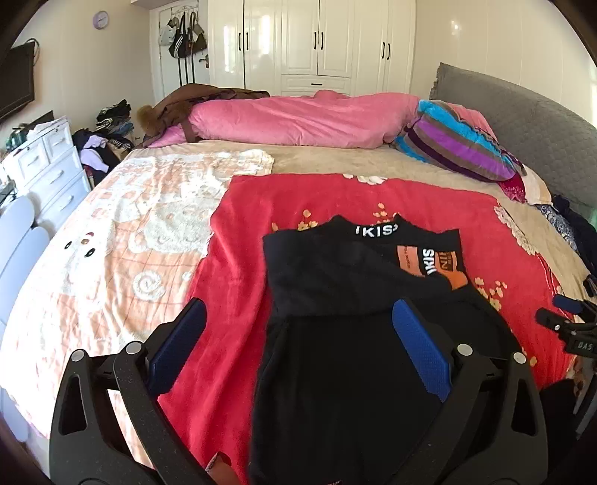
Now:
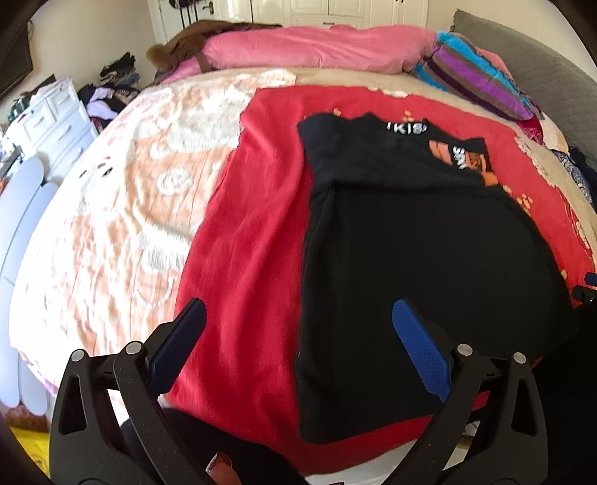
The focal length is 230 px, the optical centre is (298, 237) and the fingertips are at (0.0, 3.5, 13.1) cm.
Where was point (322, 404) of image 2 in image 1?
out of view
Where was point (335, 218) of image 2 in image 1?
[286, 356]
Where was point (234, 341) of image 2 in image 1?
[200, 446]
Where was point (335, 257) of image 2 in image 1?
[282, 393]
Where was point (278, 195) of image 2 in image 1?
[237, 324]
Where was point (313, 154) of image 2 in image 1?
[273, 280]
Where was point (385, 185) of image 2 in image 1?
[342, 313]
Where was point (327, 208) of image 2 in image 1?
[279, 346]
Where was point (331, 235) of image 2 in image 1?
[280, 374]
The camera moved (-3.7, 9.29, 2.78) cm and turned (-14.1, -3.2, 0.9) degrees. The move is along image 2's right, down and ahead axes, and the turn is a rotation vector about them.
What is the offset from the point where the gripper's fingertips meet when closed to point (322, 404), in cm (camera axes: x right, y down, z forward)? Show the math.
Same point in image 1: out of view, so can't triangulate
Depth by eye ≈ 14.8 cm
Right of the camera ≈ 2.0 cm
Down from the camera ≈ 13.3 cm
From the fingertips = (right, down, depth) − fingertips = (2.0, 13.3, 14.8) − (0.0, 3.5, 13.1) = (2.0, 9.8, 1.7) cm
Between the fingers? no
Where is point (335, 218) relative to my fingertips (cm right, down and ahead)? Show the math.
Same point in image 1: (286, 356)
Lens distortion: too large to triangulate
Depth by eye ≈ 23.7 cm
Right of the camera = (x − centre x) × depth / focal length = (335 − 298) × 23.7 / 230 = 3.8 cm
Down from the camera = (y − centre y) × depth / focal length = (218 − 237) × 23.7 / 230 = -2.0 cm
From the fingertips = (right, down, depth) − fingertips = (3.8, -2.0, 23.7) − (0.0, 3.5, 13.1) = (3.8, -5.5, 10.6) cm
Between the fingers? no
